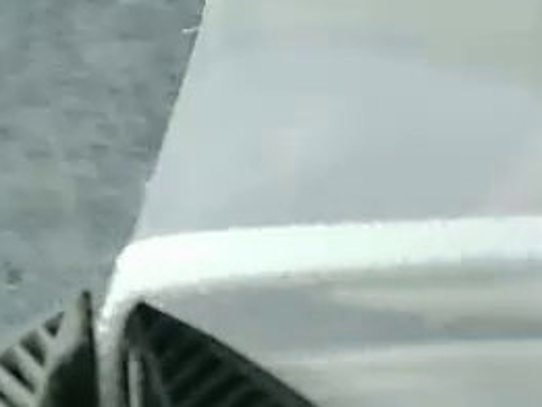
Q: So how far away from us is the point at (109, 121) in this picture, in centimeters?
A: It's 25.8 cm away.
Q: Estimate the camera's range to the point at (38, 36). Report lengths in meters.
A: About 0.273 m from the camera.
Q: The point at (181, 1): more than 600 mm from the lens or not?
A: nope
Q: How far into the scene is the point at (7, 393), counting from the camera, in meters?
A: Depth: 0.099 m.
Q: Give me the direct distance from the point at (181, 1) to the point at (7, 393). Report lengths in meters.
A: ~0.199 m
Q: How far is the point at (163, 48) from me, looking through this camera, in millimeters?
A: Around 271 mm.
